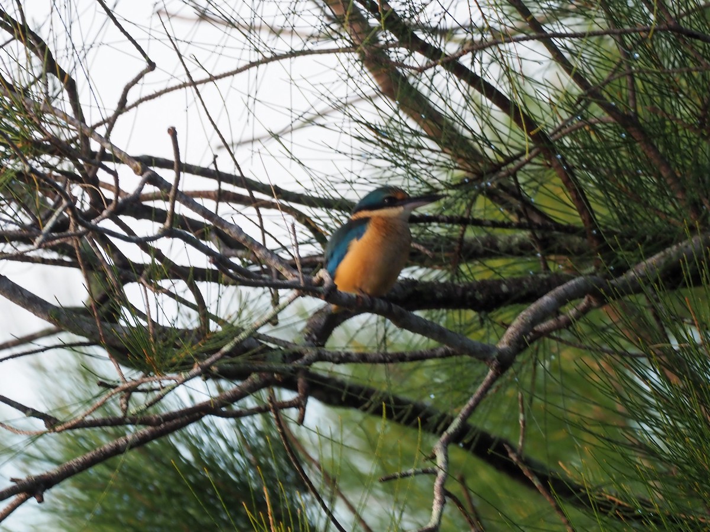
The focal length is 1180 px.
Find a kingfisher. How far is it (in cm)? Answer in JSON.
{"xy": [373, 242], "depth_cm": 83.1}
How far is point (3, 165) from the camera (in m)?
0.710
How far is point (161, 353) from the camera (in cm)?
64.7
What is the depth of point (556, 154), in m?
0.788
